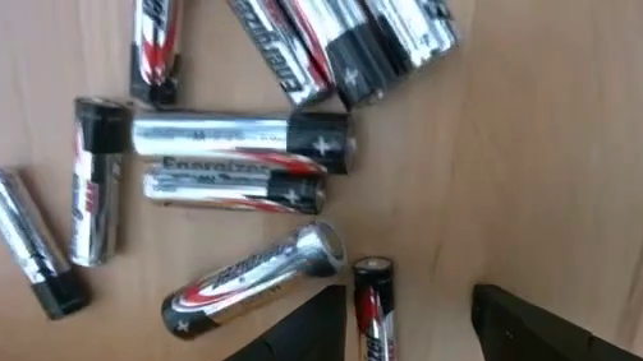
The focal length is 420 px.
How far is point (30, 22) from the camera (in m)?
0.097
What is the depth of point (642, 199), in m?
0.092
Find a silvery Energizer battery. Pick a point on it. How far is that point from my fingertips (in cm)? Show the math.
Where the fingertips would meet: at (420, 305), depth ≈ 11.0 cm
Silvery Energizer battery: at (308, 255), depth ≈ 9.3 cm
Ahead = object depth - fingertip depth = 9.3 - 11.0 = -1.7 cm
Right of the fingertips ≈ -2.7 cm
Down from the fingertips ≈ -1.4 cm
Distance = sqrt(ahead^2 + right^2 + down^2) = sqrt((-1.7)^2 + (-2.7)^2 + (-1.4)^2) = 3.5 cm
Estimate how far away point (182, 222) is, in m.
0.108
